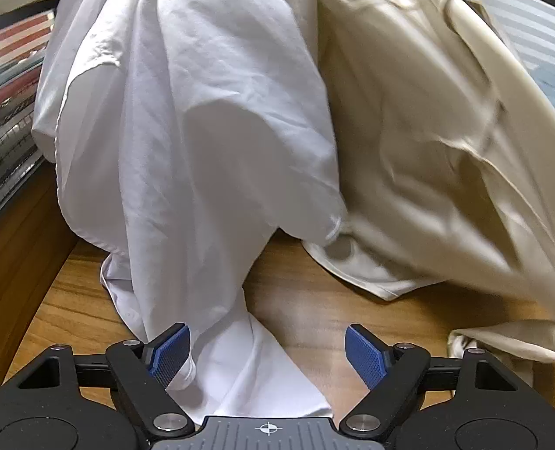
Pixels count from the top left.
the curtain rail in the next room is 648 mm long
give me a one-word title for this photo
fabric

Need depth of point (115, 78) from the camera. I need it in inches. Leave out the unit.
7.2

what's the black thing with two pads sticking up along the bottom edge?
a robot gripper

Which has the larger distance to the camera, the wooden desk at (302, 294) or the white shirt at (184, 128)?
wooden desk

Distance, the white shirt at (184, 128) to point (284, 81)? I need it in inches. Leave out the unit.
2.7

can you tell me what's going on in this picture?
a black two-fingered gripper is in front of a white cloth and a beige cloth draped over a brown wooden surface.

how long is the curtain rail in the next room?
648 mm

